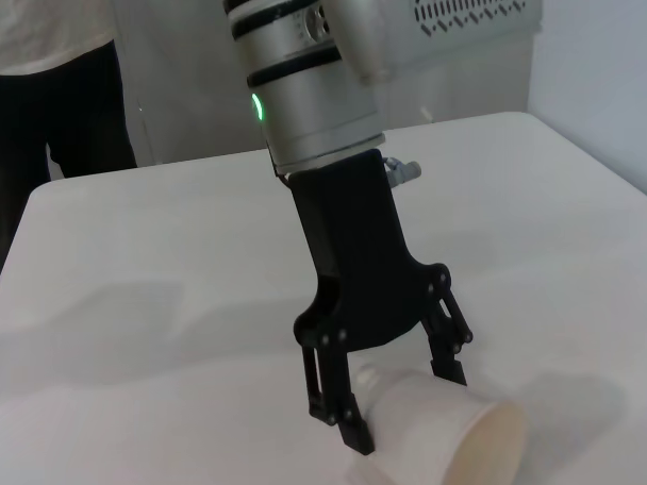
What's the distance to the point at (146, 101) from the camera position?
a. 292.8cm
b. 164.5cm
b

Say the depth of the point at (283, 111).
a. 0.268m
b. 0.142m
a

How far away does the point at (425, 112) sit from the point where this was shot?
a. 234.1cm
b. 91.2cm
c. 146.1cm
c

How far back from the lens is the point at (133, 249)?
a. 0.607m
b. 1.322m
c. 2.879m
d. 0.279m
a

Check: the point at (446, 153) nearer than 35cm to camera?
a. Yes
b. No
b

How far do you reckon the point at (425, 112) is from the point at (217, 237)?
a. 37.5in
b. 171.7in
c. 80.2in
a

